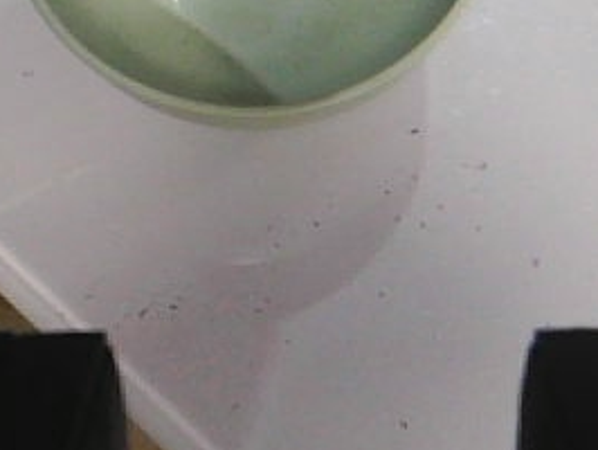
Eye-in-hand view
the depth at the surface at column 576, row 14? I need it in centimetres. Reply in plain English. In camera coordinates, the surface at column 576, row 14 has a depth of 35.9 cm.
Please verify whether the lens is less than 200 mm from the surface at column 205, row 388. no
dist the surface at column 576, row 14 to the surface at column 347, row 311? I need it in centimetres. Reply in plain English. The 3D distance between the surface at column 576, row 14 and the surface at column 347, row 311 comes to 12.5 cm.
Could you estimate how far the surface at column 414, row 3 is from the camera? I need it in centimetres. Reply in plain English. The distance from the camera to the surface at column 414, row 3 is 31.7 cm.
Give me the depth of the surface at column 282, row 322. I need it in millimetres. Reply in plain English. Measured from the camera, the surface at column 282, row 322 is 330 mm away.
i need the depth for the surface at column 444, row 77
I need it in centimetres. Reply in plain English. The distance between the lens and the surface at column 444, row 77 is 35.1 cm.
